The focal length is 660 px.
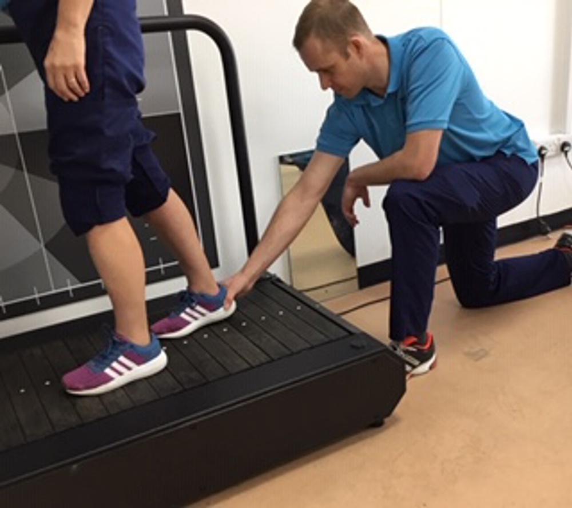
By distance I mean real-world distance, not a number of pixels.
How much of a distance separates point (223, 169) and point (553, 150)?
1400 millimetres

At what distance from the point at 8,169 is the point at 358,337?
103cm

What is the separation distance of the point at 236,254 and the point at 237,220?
11 centimetres

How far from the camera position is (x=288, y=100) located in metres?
2.09

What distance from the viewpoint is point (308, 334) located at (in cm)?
156

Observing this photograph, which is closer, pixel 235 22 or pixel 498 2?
pixel 235 22

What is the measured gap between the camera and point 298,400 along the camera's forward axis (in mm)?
1355

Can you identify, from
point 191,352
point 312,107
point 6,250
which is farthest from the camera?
point 312,107

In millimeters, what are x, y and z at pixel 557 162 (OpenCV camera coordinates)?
(1102, -372, 2686)

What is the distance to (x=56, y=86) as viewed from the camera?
120 centimetres

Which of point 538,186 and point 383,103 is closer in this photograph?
point 383,103

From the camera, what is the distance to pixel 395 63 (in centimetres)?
162

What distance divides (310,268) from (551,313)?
2.53 ft

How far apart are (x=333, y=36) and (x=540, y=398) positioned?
980mm

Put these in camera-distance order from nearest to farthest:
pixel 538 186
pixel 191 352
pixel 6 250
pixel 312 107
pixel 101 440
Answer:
pixel 101 440 → pixel 191 352 → pixel 6 250 → pixel 312 107 → pixel 538 186

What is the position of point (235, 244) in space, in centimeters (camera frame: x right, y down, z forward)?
(-16, -3, 214)

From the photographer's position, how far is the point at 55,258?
1888 millimetres

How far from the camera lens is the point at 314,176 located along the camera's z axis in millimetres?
1773

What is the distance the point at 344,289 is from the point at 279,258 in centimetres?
28

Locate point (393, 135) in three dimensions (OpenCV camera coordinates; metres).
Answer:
(0.28, -0.31, 1.74)

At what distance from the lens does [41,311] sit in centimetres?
190

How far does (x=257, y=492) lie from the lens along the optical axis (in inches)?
53.2

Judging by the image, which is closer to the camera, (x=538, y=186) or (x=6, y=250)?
(x=6, y=250)
